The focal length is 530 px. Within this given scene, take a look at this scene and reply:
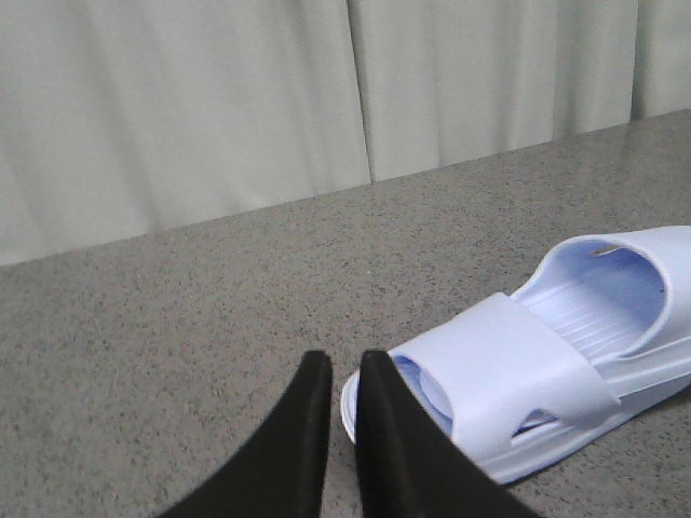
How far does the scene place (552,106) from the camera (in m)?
0.681

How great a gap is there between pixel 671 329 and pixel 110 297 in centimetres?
41.8

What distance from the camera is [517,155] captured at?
66.9 centimetres

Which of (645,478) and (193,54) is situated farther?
(193,54)

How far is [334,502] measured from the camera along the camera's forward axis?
0.921 ft

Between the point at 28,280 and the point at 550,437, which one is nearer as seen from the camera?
the point at 550,437

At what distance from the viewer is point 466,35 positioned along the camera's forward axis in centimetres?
60.5

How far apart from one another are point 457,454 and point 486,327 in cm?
24.2

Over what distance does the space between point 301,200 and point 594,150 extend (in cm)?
36.6

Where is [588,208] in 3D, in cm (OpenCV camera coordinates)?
(24.2, -2.9, 53.5)

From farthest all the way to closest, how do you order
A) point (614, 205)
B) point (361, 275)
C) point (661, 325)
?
point (614, 205) → point (361, 275) → point (661, 325)

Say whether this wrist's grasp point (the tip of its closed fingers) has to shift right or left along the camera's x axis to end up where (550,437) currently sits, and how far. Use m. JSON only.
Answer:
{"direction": "right", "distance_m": 0.105}

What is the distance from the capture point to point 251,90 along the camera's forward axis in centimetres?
54.4

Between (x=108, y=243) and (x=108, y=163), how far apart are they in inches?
3.30

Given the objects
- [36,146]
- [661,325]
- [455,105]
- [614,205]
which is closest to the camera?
[661,325]

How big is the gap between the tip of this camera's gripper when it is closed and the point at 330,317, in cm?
30.2

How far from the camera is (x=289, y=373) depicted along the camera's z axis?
366 mm

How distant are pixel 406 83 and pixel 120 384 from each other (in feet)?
1.371

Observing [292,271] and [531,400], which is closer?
[531,400]

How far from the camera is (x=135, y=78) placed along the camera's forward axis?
0.509 m

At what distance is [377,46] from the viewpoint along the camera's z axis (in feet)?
1.846

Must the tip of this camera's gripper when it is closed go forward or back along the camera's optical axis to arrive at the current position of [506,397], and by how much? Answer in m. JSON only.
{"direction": "forward", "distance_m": 0.151}

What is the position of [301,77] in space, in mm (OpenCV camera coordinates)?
(-46, -167, 554)

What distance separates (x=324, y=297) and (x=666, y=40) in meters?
0.601

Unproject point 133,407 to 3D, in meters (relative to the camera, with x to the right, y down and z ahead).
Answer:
(-0.140, 0.112, 0.353)

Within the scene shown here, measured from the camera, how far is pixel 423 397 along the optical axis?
0.304m

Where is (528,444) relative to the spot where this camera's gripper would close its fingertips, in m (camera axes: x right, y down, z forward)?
(0.092, 0.071, 0.154)
